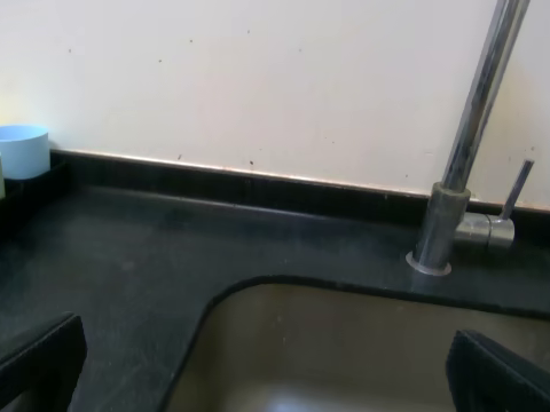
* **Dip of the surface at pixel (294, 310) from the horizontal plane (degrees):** 60
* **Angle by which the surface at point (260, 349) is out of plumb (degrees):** 33
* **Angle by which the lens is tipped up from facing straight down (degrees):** 62
